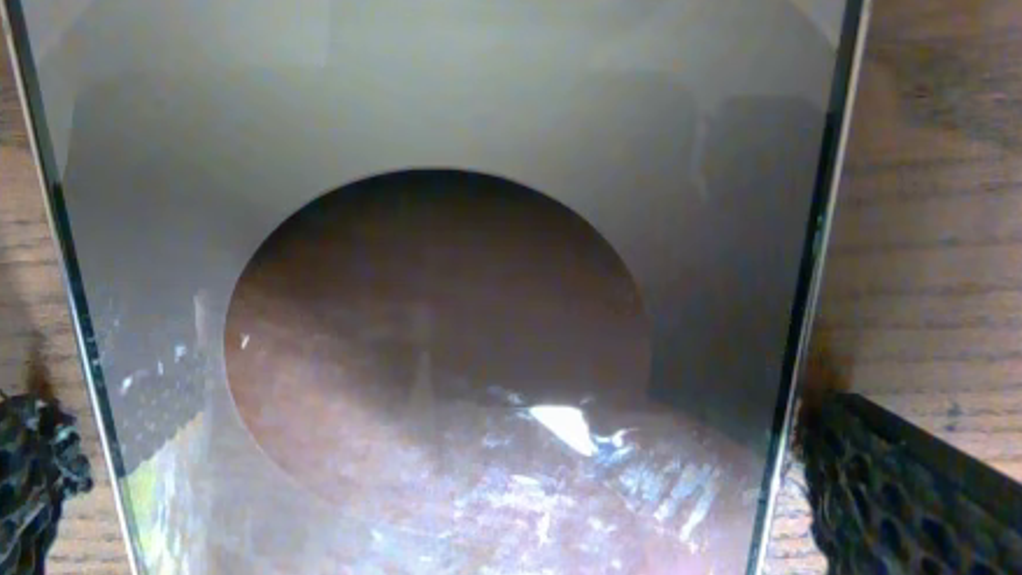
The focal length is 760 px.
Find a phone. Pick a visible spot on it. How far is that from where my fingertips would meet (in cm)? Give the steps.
Where the fingertips would meet: at (410, 443), depth ≈ 9.5 cm
Phone: at (436, 82), depth ≈ 7.8 cm
Forward = object depth − fingertip depth = 7.8 − 9.5 = -1.7 cm
Right of the fingertips ≈ 0.3 cm
Down from the fingertips ≈ -4.3 cm
Distance = √(forward² + right² + down²) = √((-1.7)² + 0.3² + (-4.3)²) = 4.6 cm
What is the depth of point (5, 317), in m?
0.09
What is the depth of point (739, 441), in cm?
9.5
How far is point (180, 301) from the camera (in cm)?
8.8
